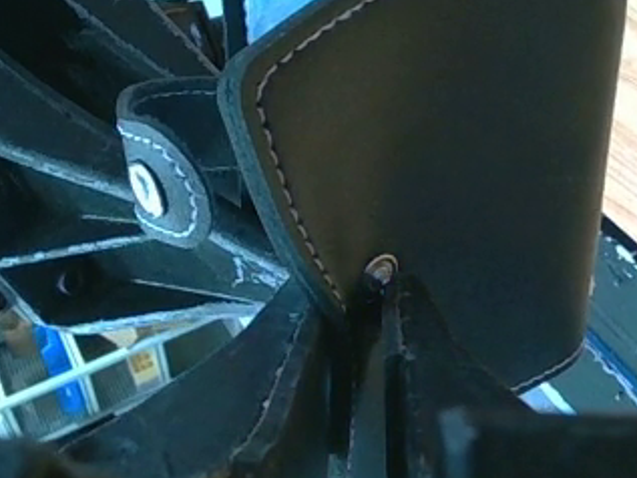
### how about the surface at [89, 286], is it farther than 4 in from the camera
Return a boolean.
true

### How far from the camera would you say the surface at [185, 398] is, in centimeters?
9.0 cm

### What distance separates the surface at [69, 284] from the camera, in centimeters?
20.4 cm

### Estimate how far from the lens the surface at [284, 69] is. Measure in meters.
0.107 m

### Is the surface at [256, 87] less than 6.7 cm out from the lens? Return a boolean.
false

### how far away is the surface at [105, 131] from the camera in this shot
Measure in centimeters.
16.8 cm

